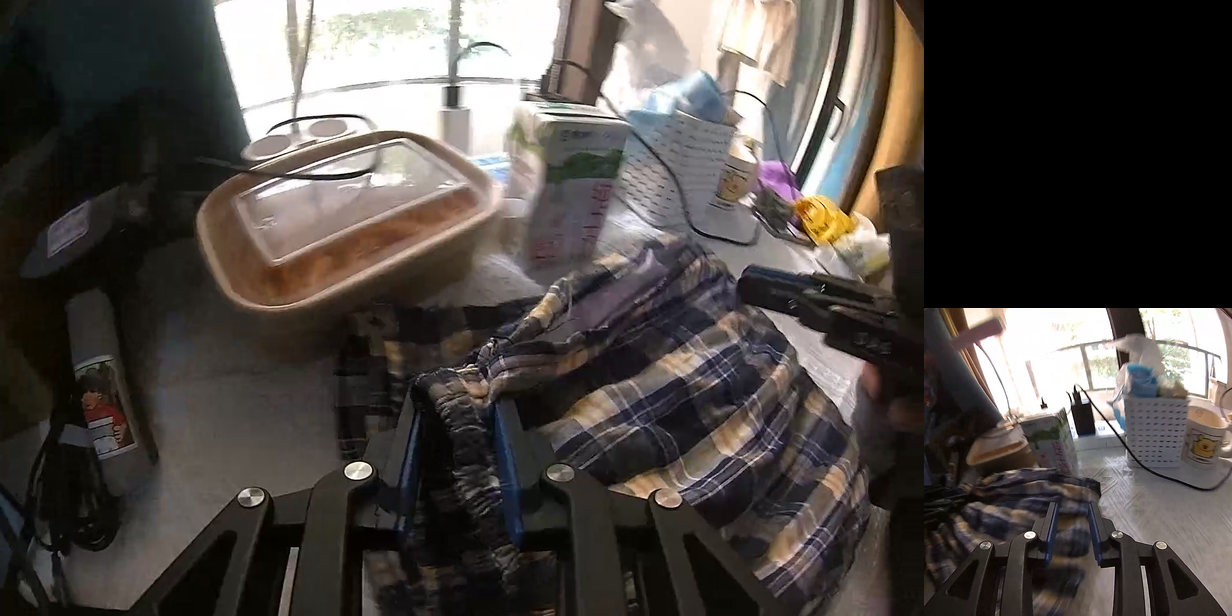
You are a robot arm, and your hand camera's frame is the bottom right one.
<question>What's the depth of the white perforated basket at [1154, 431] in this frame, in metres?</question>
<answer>0.18 metres</answer>
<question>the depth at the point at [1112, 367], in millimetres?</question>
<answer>1361 millimetres</answer>
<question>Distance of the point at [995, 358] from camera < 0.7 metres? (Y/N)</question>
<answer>N</answer>
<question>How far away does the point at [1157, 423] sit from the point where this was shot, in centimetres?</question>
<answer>17 centimetres</answer>
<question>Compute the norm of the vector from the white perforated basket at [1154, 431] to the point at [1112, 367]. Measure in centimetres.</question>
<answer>160 centimetres</answer>
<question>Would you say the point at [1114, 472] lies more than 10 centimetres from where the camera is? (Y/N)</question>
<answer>Y</answer>
